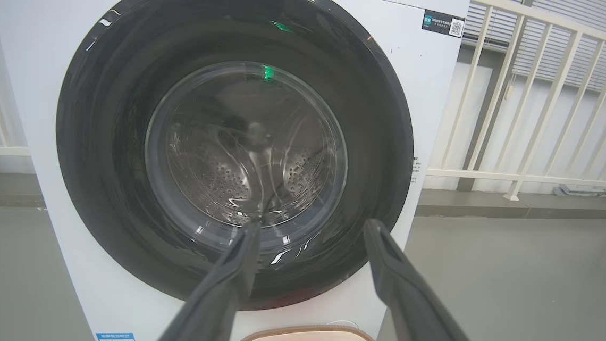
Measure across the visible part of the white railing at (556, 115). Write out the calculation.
True size ~ 90.1 cm
Endpoints: (539, 182), (581, 24)
Apparent size = sqrt((581 - 539)**2 + (182 - 24)**2) = 163 px
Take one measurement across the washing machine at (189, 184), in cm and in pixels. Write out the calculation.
True size ~ 59.7 cm
Endpoints: (40, 184), (421, 184)
Apparent size = 421 - 40 = 381 px
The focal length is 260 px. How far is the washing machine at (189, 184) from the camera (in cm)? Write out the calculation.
Depth = focal length * true size / apparent size = 260 * 59.7 / 381 = 40.7 cm
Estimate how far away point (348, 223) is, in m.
0.437
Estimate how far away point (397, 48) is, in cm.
37.0
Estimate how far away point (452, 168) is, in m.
1.575
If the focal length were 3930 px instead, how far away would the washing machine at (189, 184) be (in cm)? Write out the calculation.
Depth = focal length * true size / apparent size = 3930 * 59.7 / 381 = 615.8 cm
